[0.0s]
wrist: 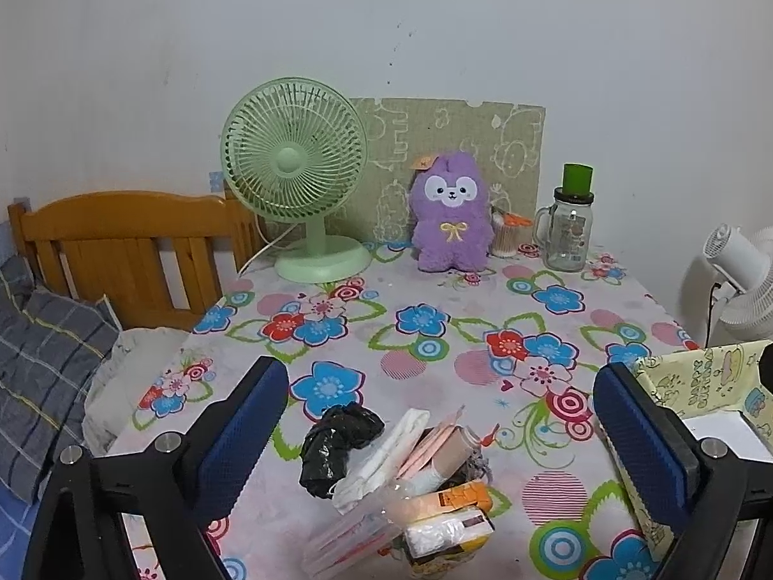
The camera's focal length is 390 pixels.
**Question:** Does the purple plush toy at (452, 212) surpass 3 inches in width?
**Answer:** yes

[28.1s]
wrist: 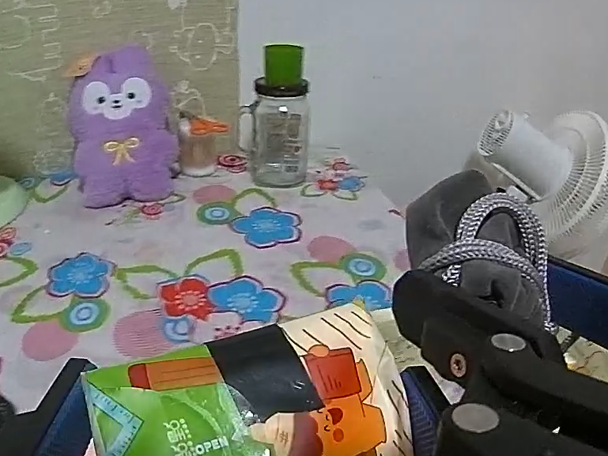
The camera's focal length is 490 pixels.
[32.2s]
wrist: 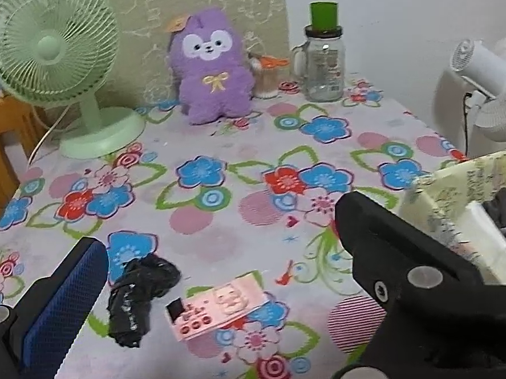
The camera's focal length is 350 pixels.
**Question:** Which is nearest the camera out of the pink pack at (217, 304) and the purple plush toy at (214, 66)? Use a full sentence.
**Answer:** Between the purple plush toy at (214, 66) and the pink pack at (217, 304), the nearer to the camera turns out to be the pink pack.

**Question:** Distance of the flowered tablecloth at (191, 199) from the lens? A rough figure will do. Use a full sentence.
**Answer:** By my estimate, the flowered tablecloth at (191, 199) is 18 inches from the camera.

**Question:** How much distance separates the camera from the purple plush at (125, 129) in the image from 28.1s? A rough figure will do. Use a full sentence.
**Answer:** The purple plush at (125, 129) in the image from 28.1s has a depth from the camera of 23 inches.

